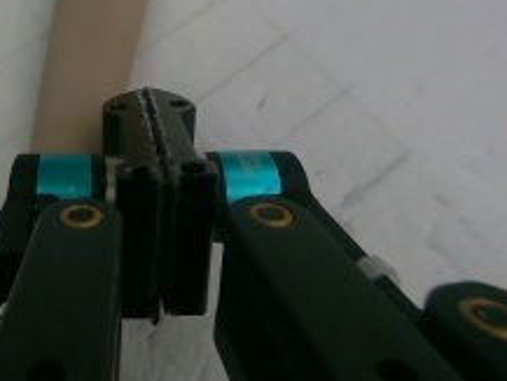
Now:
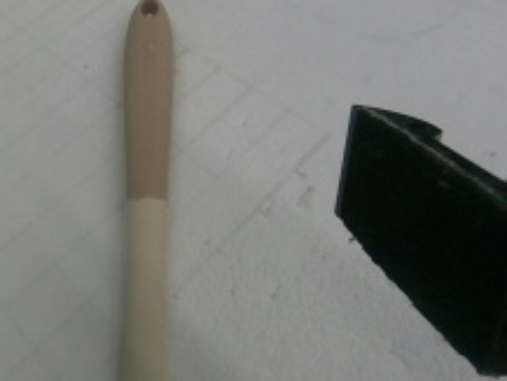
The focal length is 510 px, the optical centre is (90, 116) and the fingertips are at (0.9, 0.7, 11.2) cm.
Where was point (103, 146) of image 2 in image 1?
[7, 108]
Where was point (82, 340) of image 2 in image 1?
out of view
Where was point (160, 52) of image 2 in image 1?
out of view
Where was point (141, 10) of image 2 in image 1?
out of view
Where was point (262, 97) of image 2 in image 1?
[302, 58]
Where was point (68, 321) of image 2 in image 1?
out of view
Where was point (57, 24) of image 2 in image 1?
out of view
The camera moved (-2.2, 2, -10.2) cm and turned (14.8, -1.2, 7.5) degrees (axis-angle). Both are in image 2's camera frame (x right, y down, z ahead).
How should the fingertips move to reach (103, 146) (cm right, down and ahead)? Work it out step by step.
Same point in image 1: (7, 108)
Lens distortion: small
With the camera's turn undone = (7, 108) rotated by (-14.8, 1.2, -7.5) degrees = (24, 252)
Shift in y = 252 − 146 = 106 px
Pixels from centre = 252 − 116 = 136 px
Depth = (focal length × move down − pixels from centre × move ahead) ÷ shift = (510 × 2 − 136 × (-10.2)) ÷ 106 = (1020 − (-1387.2)) ÷ 106 = 2407.2 ÷ 106 = 22.7 cm
Right of the camera = (x − centre x) × depth ÷ focal length = (103 − 90) × 22.7 ÷ 510 = 0.6 cm
Down from the camera = (y − centre y) × depth ÷ focal length = (146 − 116) × 22.7 ÷ 510 = 1.3 cm
Offset = (right, down, depth) − fingertips = (0.6, 1.3, 22.7) − (0.9, 0.7, 11.2) = (-0.3, 0.6, 11.5) cm
If I closed now, would that point be between the fingertips? no
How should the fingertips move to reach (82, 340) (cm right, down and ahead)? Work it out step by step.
Same point in image 1: out of view, so can't triangulate
Depth by eye ≈ 17.4 cm
Right of the camera = (x − centre x) × depth ÷ focal length = (82 − 90) × 17.4 ÷ 510 = -0.3 cm
Down from the camera = (y − centre y) × depth ÷ focal length = (340 − 116) × 17.4 ÷ 510 = 7.6 cm
Offset = (right, down, depth) − fingertips = (-0.3, 7.6, 17.4) − (0.9, 0.7, 11.2) = (-1.2, 6.9, 6.2) cm
If I closed now, would that point be between the fingertips? no
